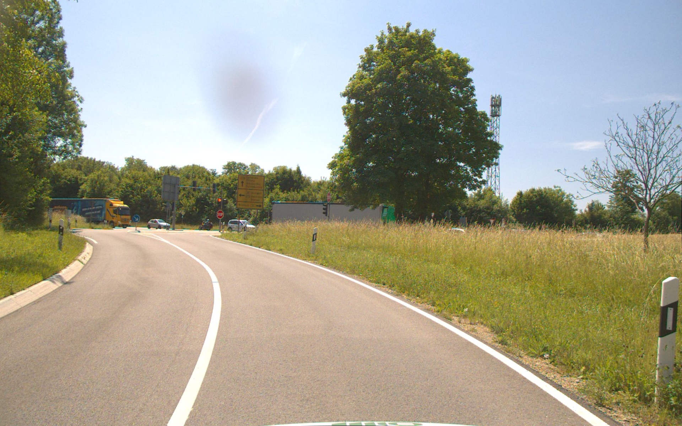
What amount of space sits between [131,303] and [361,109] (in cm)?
3575

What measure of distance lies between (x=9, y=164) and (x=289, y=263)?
18417mm

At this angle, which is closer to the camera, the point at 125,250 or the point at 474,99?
the point at 125,250

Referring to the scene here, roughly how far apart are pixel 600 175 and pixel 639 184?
1.98 metres

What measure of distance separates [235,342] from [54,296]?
18.3 ft

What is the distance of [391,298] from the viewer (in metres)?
10.2

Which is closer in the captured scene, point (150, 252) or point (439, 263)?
point (439, 263)

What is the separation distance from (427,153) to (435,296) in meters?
29.3

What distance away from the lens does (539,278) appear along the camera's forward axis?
1243cm

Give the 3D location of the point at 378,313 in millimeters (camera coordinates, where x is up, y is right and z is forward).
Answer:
(-1510, 480, 8715)

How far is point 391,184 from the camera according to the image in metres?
38.7

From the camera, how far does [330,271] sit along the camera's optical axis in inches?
588

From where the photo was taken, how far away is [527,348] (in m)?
6.85

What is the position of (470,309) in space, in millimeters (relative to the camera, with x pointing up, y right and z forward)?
(-1529, 1996, 9228)

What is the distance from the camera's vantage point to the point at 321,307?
9.15 metres

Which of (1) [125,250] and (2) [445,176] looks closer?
(1) [125,250]

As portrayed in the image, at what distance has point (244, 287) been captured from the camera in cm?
1164

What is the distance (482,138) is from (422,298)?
33316 millimetres

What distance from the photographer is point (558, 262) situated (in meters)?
12.6

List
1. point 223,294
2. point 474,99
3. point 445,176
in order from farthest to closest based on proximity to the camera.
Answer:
point 474,99, point 445,176, point 223,294

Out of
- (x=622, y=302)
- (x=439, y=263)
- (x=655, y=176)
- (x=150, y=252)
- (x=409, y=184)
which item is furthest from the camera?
(x=409, y=184)

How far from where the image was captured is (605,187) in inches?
747

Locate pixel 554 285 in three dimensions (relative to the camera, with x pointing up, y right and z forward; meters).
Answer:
(-1.46, 4.19, 11.54)
